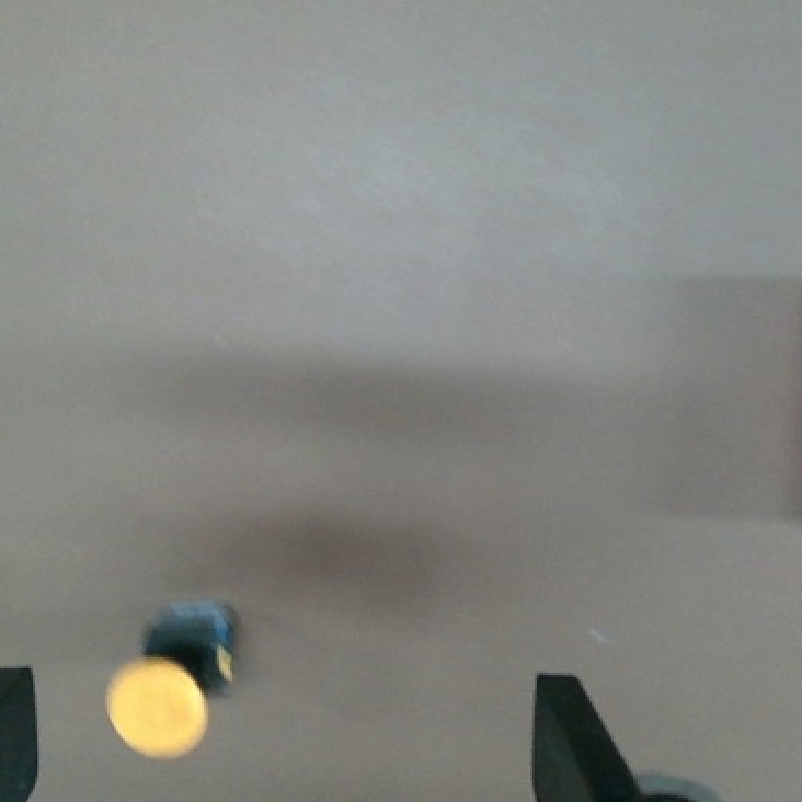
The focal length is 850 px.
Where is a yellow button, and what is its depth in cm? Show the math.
Location: (156, 706)
Edge pixels: (125, 665), (189, 751)
Size in the image = √((189 − 125)² + (751 − 665)²) = 107 px
Real size ≈ 4.3 cm
Depth = focal length × real size / size in the image = 850 × 4.3 / 107 = 34.2 cm
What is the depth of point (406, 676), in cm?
41.2
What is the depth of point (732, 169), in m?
0.373
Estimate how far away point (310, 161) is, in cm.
38.3
